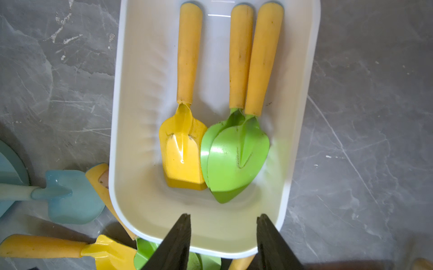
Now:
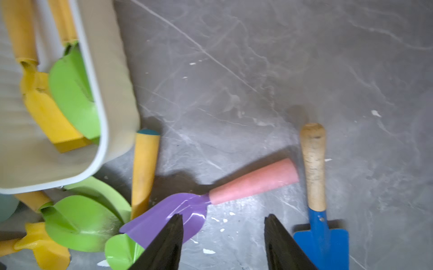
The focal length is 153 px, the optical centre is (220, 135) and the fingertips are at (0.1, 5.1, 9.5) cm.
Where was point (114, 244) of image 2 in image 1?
out of view
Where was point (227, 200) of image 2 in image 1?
out of view
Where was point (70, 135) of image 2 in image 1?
[192, 178]
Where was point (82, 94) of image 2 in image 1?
[235, 160]
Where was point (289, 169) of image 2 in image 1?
out of view
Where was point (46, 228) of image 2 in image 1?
[135, 256]
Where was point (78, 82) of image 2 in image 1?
[237, 149]
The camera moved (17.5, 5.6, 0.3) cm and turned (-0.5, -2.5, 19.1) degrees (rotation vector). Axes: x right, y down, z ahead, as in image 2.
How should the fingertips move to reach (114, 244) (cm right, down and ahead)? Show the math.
In image 1: out of view, so can't triangulate
Estimated depth ~ 18.4 cm
Right of the camera ~ -12.9 cm
Down from the camera ~ 12.3 cm
Offset = (right, down, depth) - fingertips = (-12.9, 12.3, 18.4) - (0.1, 5.1, 9.5) = (-13.0, 7.2, 8.9) cm
Between the fingers? no
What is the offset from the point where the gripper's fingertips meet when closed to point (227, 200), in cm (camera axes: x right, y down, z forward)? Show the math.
In image 1: out of view, so can't triangulate
Estimated depth ~ 17.9 cm
Right of the camera ~ 0.8 cm
Down from the camera ~ 7.1 cm
Offset = (right, down, depth) - fingertips = (0.8, 7.1, 17.9) - (0.1, 5.1, 9.5) = (0.7, 2.0, 8.4) cm
Between the fingers? no
